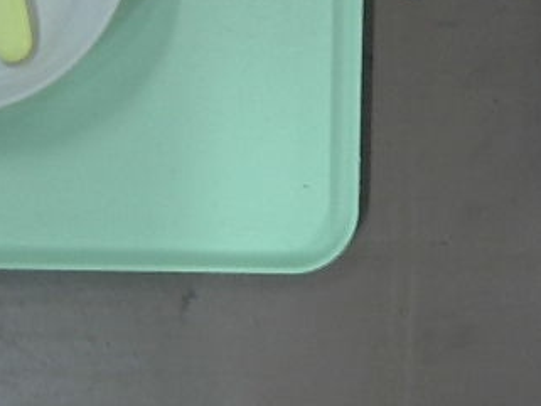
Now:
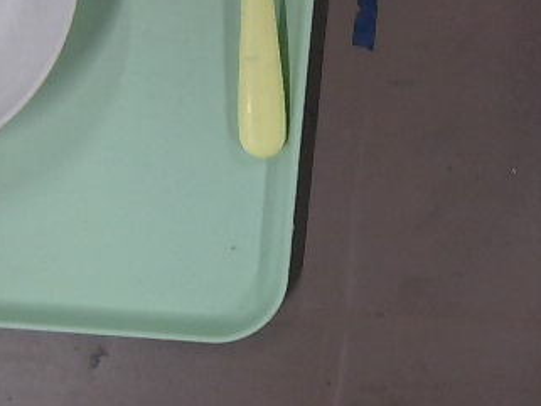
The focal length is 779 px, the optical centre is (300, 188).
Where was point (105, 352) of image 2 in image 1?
[194, 293]
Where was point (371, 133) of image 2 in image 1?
[422, 73]
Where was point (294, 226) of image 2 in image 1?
[358, 163]
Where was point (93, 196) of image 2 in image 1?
[177, 147]
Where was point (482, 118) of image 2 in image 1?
[521, 52]
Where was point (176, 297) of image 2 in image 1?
[255, 236]
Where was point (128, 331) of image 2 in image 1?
[215, 268]
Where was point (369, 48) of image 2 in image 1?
out of view
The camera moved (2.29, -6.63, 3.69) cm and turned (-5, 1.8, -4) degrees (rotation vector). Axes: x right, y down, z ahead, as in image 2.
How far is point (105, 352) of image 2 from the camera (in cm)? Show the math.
In image 1: (194, 293)
Lens distortion: small
Corrected for the turn = (194, 293) rotated by (5, -1.8, 4) degrees = (165, 216)
Disparity in y = 216 − 352 = -136 px
Pixels from centre = 216 − 188 = 28 px
Depth = (focal length × move down − pixels from centre × move ahead) ÷ disparity = (779 × (-6.63) − 28 × 3.69) ÷ (-136) = (-5164.77 − 103.32) ÷ (-136) = -5268.09 ÷ (-136) = 38.7 cm
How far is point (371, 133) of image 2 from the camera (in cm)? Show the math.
In image 1: (422, 73)
Lens distortion: small
Corrected for the turn = (422, 73) rotated by (5, -1.8, 4) degrees = (409, 11)
Disparity in y = 11 − 133 = -122 px
Pixels from centre = 11 − 188 = -177 px
Depth = (focal length × move down − pixels from centre × move ahead) ÷ disparity = (779 × (-6.63) − (-177) × 3.69) ÷ (-122) = (-5164.77 − (-653.13)) ÷ (-122) = -4511.64 ÷ (-122) = 37.0 cm
